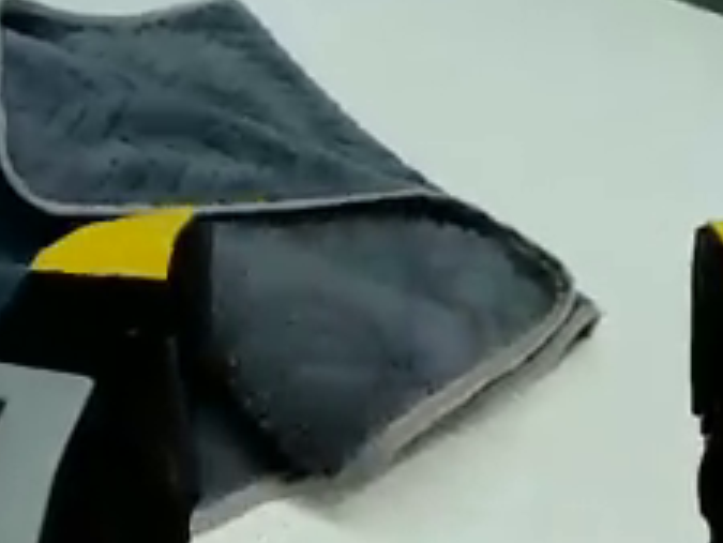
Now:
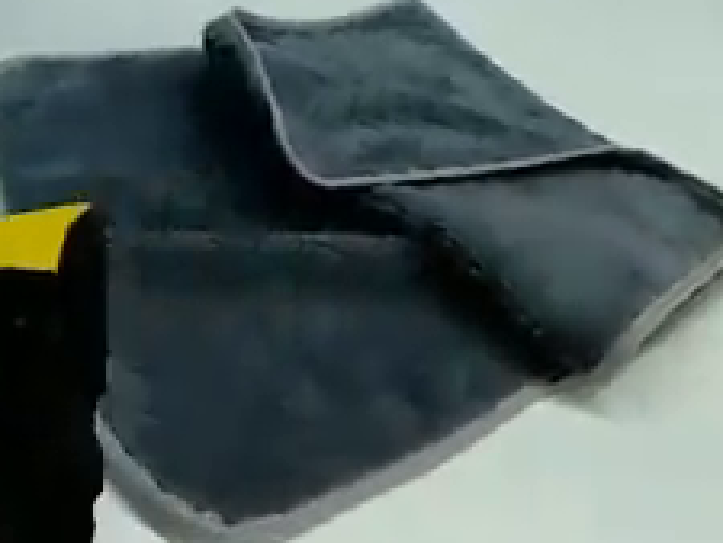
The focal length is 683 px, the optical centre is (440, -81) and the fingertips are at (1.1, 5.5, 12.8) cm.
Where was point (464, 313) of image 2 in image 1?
[193, 384]
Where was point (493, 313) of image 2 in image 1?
[219, 391]
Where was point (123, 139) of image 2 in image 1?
out of view
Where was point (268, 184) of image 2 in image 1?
[7, 201]
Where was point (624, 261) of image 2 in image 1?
[397, 342]
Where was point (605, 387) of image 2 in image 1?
[357, 492]
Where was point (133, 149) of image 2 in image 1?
out of view
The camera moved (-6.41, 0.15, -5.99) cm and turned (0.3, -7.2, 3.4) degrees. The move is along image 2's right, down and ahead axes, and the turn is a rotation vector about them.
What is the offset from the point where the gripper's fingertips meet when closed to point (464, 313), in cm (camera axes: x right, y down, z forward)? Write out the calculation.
Match in image 1: (193, 384)
Lens distortion: too large to triangulate
Depth: about 26.2 cm
Right of the camera: about 1.0 cm
Down from the camera: about 17.2 cm
Offset = (right, down, depth) - fingertips = (1.0, 17.2, 26.2) - (1.1, 5.5, 12.8) = (-0.1, 11.7, 13.4) cm
If I closed now, would that point be between the fingertips? no
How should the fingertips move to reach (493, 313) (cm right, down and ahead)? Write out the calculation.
Match in image 1: (219, 391)
Lens distortion: too large to triangulate
Depth: about 26.1 cm
Right of the camera: about 2.3 cm
Down from the camera: about 17.2 cm
Offset = (right, down, depth) - fingertips = (2.3, 17.2, 26.1) - (1.1, 5.5, 12.8) = (1.2, 11.7, 13.3) cm
If I closed now, would that point be between the fingertips? no
